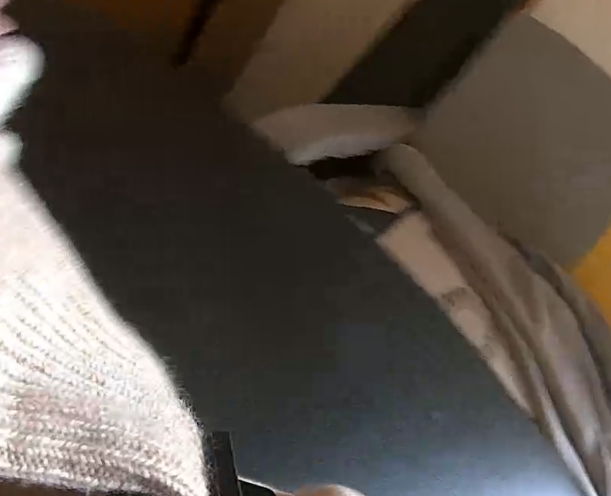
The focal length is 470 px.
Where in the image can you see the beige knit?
(18,352)

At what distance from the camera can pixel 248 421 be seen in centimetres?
19.6

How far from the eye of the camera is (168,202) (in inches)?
10.60

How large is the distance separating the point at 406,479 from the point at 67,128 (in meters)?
0.29

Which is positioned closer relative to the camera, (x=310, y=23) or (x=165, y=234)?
(x=165, y=234)

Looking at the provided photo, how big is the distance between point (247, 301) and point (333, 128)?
377 mm

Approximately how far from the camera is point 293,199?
34.7 cm

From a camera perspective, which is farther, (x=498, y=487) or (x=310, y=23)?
(x=310, y=23)

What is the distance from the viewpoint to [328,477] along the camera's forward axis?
19.9 cm

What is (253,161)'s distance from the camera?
35.7 cm

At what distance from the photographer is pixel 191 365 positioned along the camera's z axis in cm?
20.0

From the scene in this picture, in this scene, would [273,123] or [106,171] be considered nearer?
[106,171]

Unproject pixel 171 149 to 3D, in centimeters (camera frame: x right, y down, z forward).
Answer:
(-8.8, -6.9, 31.1)

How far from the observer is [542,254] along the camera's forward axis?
75.9cm

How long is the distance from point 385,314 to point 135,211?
171 millimetres

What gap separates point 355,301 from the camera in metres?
0.30

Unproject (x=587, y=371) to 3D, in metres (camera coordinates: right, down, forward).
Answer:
(0.447, 0.161, 0.620)

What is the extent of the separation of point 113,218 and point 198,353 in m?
0.09
